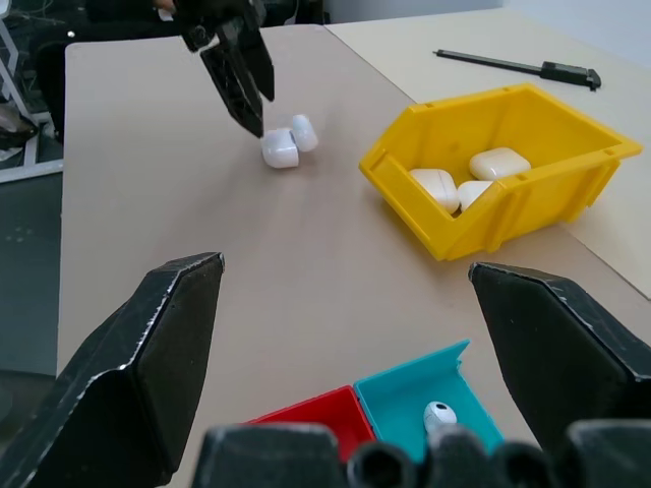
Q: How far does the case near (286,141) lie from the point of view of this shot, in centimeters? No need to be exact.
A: 37 cm.
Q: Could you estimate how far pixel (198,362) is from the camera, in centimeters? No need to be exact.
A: 8 cm.
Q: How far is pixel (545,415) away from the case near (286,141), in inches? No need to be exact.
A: 13 in.
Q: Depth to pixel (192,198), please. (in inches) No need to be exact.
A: 13 in.
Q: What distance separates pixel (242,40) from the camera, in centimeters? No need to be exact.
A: 30 cm.
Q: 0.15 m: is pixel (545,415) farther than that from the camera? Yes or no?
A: No.
